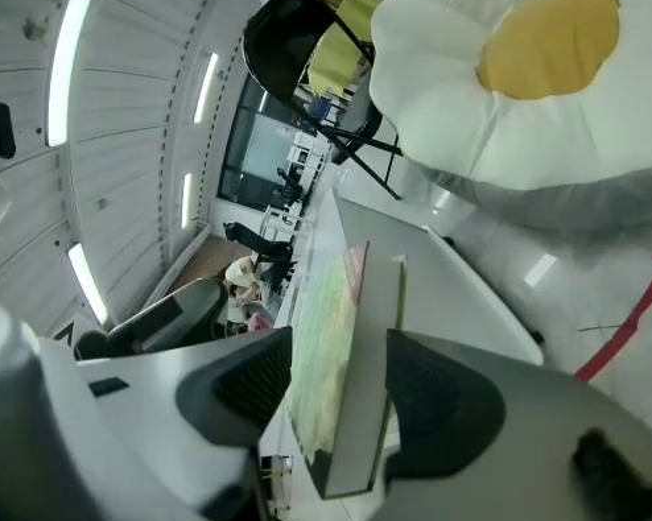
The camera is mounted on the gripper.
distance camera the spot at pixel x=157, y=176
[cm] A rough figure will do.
The spot at pixel x=157, y=176 has a depth from the camera of 280 centimetres.
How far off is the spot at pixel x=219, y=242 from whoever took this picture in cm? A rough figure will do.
From the lens, the spot at pixel x=219, y=242 is about 542 centimetres away.
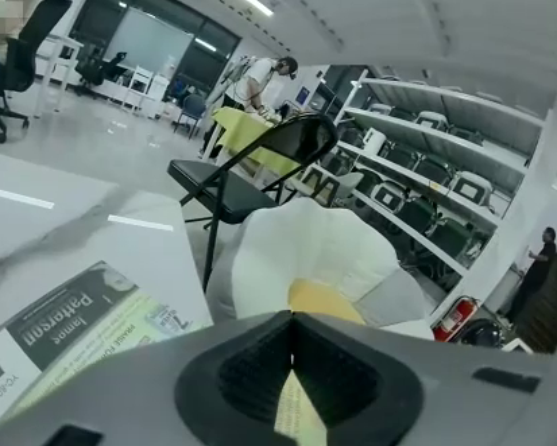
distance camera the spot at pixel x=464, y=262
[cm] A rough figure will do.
The spot at pixel x=464, y=262 has a depth from the camera of 129 centimetres.
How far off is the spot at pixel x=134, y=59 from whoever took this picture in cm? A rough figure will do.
From the lens, the spot at pixel x=134, y=59 is about 293 centimetres away.
